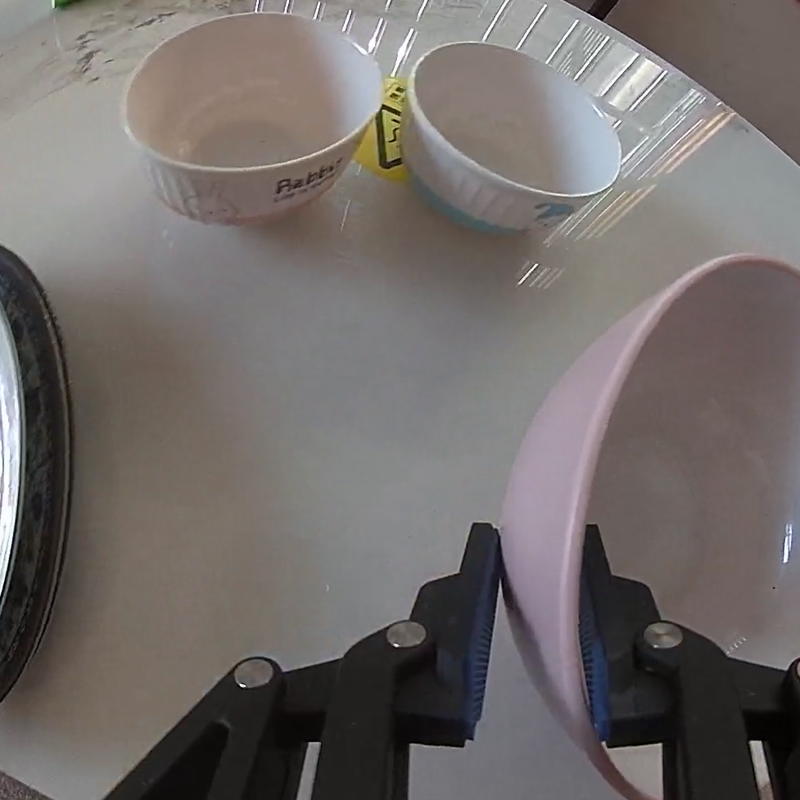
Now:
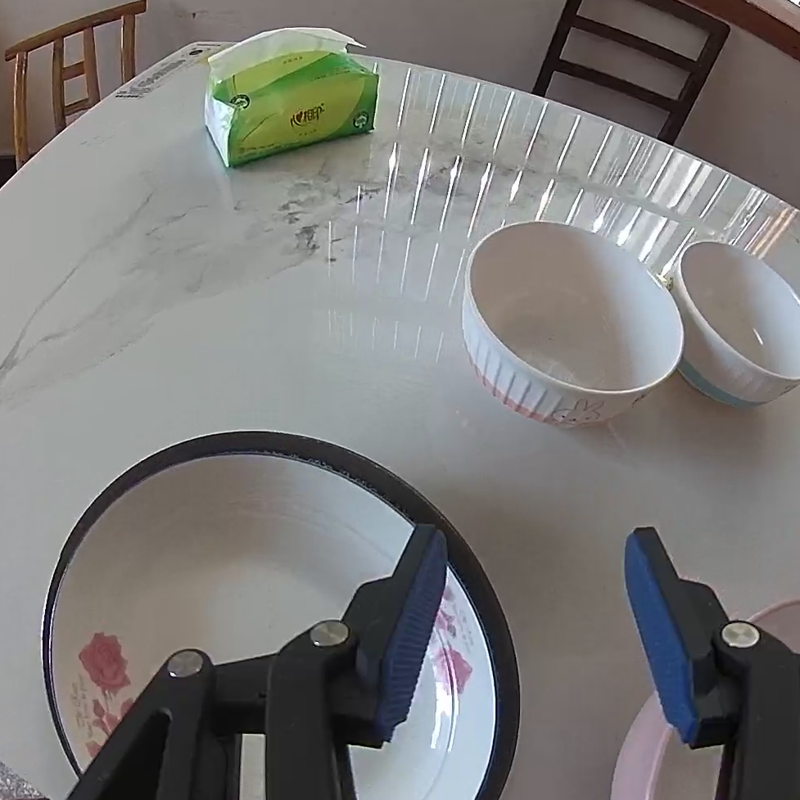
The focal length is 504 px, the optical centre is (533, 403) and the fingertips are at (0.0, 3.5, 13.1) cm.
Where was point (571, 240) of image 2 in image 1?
[289, 31]
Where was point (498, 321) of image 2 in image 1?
[183, 119]
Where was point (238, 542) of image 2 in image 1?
out of view
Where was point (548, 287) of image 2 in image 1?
[264, 86]
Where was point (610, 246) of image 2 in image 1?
[334, 30]
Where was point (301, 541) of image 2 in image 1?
out of view
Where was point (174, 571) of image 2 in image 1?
out of view
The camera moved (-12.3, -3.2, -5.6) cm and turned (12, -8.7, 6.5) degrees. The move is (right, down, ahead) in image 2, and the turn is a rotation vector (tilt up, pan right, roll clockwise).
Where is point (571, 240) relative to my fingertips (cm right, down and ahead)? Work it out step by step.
Same point in image 1: (289, 31)
Lens distortion: too large to triangulate
Depth: about 27.5 cm
Right of the camera: about 2.1 cm
Down from the camera: about -9.3 cm
From the fingertips = (right, down, depth) - fingertips = (2.1, -9.3, 27.5) - (0.0, 3.5, 13.1) = (2.1, -12.8, 14.4) cm
Would the fingertips close on that exact spot? no
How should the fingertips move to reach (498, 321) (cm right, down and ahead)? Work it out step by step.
Same point in image 1: (183, 119)
Lens distortion: too large to triangulate
Depth: about 28.6 cm
Right of the camera = (x - centre x) * depth / focal length = (498 - 533) * 28.6 / 504 = -2.0 cm
Down from the camera = (y - centre y) * depth / focal length = (321 - 403) * 28.6 / 504 = -4.7 cm
From the fingertips = (right, down, depth) - fingertips = (-2.0, -4.7, 28.6) - (0.0, 3.5, 13.1) = (-2.0, -8.2, 15.5) cm
Would the fingertips close on that exact spot? no
